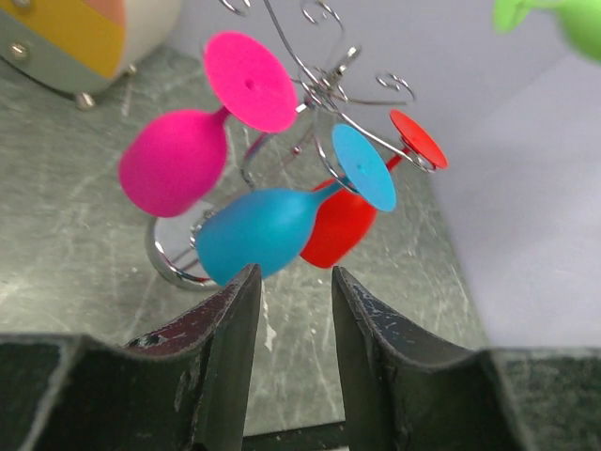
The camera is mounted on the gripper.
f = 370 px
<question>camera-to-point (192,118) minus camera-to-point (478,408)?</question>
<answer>About 9.7 inches.</answer>
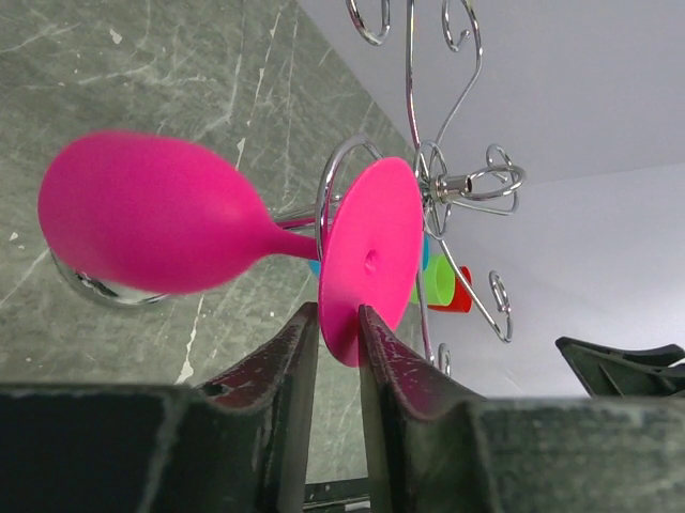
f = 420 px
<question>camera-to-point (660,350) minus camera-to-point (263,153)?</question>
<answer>About -5.7 inches.</answer>
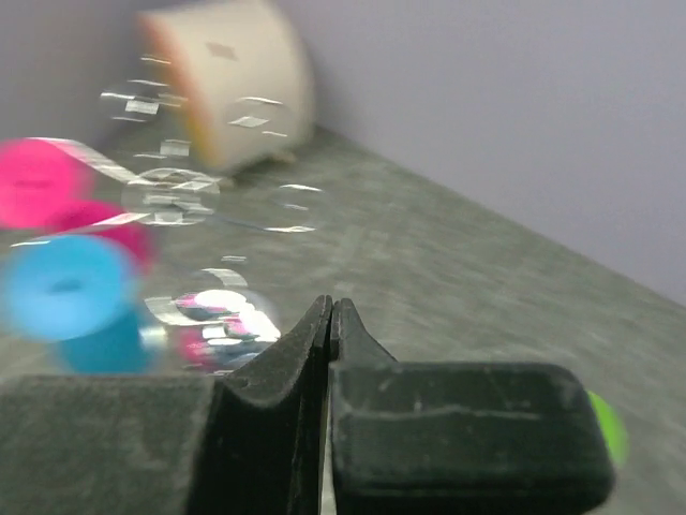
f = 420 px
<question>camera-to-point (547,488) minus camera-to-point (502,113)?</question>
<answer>About -23.3 inches.</answer>
